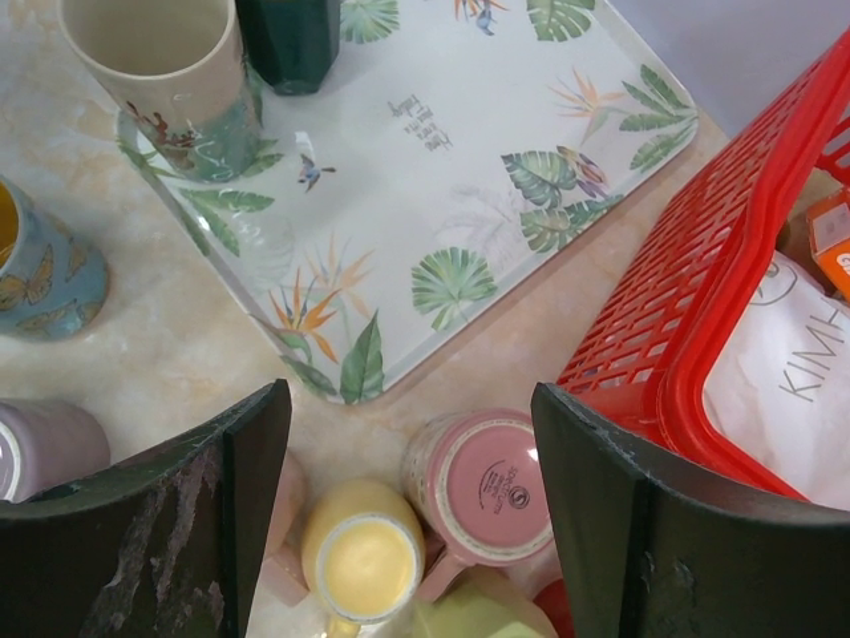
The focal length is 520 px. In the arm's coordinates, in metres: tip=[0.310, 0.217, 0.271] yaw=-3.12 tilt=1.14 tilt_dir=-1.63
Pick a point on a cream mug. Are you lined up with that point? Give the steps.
Cream mug: at (364, 544)
Spot straight below the gripper: (355, 435)
Offset right in the image ≈ 0.001 m
Offset up in the image ≈ -0.063 m
Image right, in the arm's axes = (cos(yaw), sin(yaw)) = (cos(-3.12), sin(-3.12)) = (-1.000, -0.022)
Image up, in the arm's axes = (-sin(yaw), cos(yaw)) = (0.022, -1.000)
Move = offset right · image right + offset up · image up = 0.001 · (-1.000, -0.022) + (-0.063) · (0.022, -1.000) = (-0.002, 0.063) m
New position = tip + move = (0.310, 0.217) + (-0.002, 0.063) = (0.308, 0.280) m
Distance to move = √((-0.002)² + 0.063²) = 0.063 m
Lined up (within 0.02 m)? 0.063 ≥ 0.02, so no
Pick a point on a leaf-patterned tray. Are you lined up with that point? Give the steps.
Leaf-patterned tray: at (473, 129)
Spot straight below the gripper: (355, 435)
Offset right in the image ≈ 0.092 m
Offset up in the image ≈ 0.262 m
Image right, in the arm's axes = (cos(yaw), sin(yaw)) = (cos(-3.12), sin(-3.12)) = (-1.000, -0.022)
Image up, in the arm's axes = (-sin(yaw), cos(yaw)) = (0.022, -1.000)
Move = offset right · image right + offset up · image up = 0.092 · (-1.000, -0.022) + 0.262 · (0.022, -1.000) = (-0.086, -0.264) m
New position = tip + move = (0.310, 0.217) + (-0.086, -0.264) = (0.224, -0.047) m
Distance to move = √((-0.086)² + (-0.264)²) = 0.278 m
Lined up (within 0.02 m)? 0.278 ≥ 0.02, so no
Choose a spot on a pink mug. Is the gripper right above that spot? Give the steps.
Pink mug: at (282, 572)
Spot straight below the gripper: (355, 435)
Offset right in the image ≈ -0.044 m
Offset up in the image ≈ -0.082 m
Image right, in the arm's axes = (cos(yaw), sin(yaw)) = (cos(-3.12), sin(-3.12)) = (-1.000, -0.022)
Image up, in the arm's axes = (-sin(yaw), cos(yaw)) = (0.022, -1.000)
Move = offset right · image right + offset up · image up = -0.044 · (-1.000, -0.022) + (-0.082) · (0.022, -1.000) = (0.042, 0.083) m
New position = tip + move = (0.310, 0.217) + (0.042, 0.083) = (0.352, 0.300) m
Distance to move = √(0.042² + 0.083²) = 0.093 m
Lined up (within 0.02 m)? 0.093 ≥ 0.02, so no
